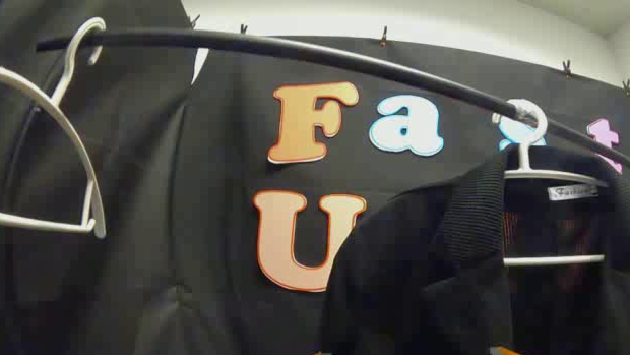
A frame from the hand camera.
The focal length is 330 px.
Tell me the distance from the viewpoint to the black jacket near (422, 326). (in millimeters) I'd say 246 millimeters.
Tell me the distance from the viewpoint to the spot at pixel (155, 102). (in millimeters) I'd say 923 millimeters.
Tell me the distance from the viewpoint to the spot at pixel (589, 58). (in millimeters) I'd say 1158 millimeters.
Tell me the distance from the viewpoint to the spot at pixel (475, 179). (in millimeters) I'd say 262 millimeters.
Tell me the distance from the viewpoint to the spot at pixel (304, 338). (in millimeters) I'd say 842 millimeters.
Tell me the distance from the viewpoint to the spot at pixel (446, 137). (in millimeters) I'd say 896 millimeters.
